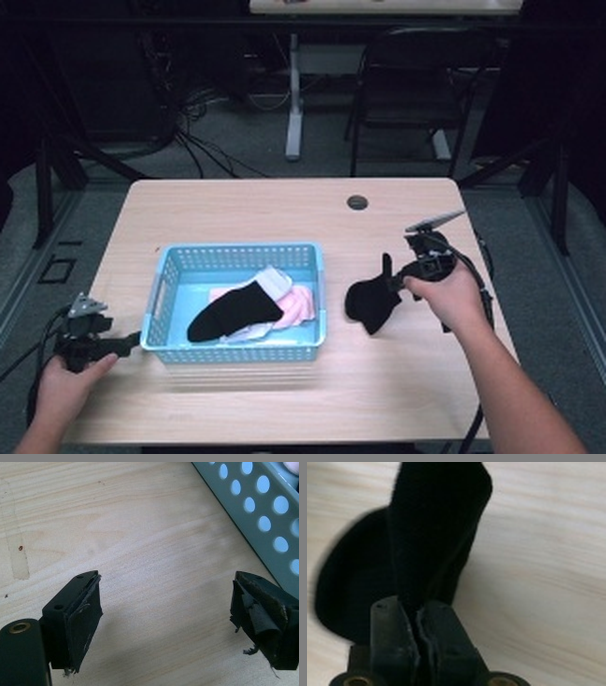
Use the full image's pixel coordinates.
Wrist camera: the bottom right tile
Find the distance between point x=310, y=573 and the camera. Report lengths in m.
approx. 0.211 meters
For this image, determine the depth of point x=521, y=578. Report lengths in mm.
approx. 197 millimeters
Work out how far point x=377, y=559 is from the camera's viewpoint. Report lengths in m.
approx. 0.203 meters
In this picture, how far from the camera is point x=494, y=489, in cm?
approx. 20.6 centimeters
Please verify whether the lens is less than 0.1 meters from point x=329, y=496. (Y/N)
N
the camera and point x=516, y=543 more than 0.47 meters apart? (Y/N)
N
